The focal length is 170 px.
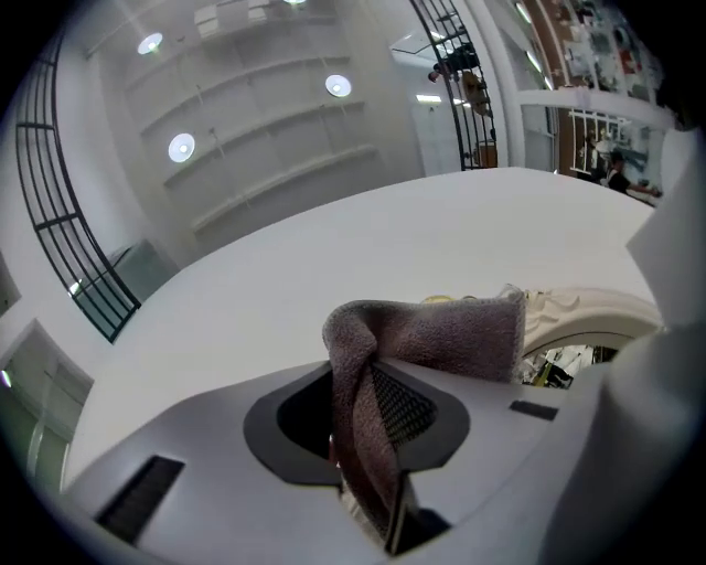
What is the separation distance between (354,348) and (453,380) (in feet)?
0.179

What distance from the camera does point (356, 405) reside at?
89mm

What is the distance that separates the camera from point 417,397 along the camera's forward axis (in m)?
0.062

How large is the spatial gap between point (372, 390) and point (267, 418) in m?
0.063

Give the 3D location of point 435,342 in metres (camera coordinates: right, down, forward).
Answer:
(0.054, 0.041, 0.099)

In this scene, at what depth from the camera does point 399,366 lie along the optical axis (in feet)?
0.281

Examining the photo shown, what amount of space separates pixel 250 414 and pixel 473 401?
0.086 m

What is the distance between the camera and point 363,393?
0.090 m

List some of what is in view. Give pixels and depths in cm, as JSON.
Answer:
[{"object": "grey cloth", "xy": [431, 337], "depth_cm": 10.0}]

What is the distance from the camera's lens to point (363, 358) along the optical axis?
9.0 cm

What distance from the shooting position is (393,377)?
0.075m

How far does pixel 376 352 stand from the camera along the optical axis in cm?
9.4

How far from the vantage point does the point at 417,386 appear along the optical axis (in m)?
0.065

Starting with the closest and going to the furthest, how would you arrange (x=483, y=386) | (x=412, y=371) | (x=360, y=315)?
(x=483, y=386), (x=412, y=371), (x=360, y=315)

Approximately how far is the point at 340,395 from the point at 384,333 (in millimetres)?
48

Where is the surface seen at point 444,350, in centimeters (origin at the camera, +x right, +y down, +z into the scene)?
(6.1, 4.6, 9.7)

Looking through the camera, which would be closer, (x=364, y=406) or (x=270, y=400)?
(x=270, y=400)
